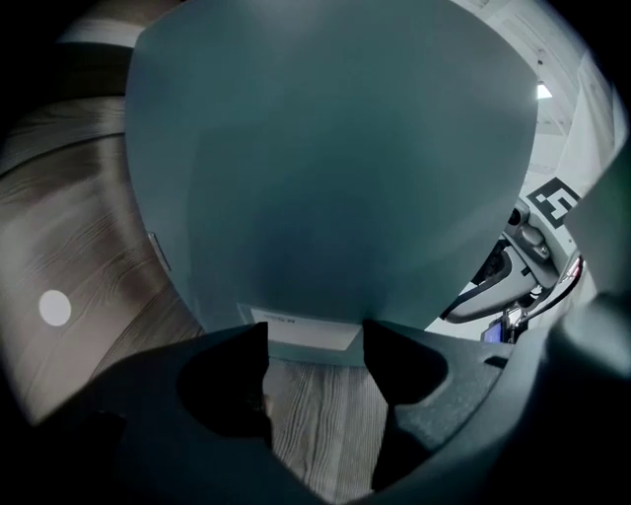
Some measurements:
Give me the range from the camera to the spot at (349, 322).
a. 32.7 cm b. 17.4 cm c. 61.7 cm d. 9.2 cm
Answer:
d.
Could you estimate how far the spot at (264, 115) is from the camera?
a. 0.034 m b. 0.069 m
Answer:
a.
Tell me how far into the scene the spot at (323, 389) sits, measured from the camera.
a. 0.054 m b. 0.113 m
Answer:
b.
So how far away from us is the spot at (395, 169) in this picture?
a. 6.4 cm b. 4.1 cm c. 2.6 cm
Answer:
b.
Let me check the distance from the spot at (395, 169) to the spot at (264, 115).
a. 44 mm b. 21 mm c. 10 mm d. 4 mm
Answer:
a.
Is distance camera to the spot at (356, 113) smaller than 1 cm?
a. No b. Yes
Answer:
a.
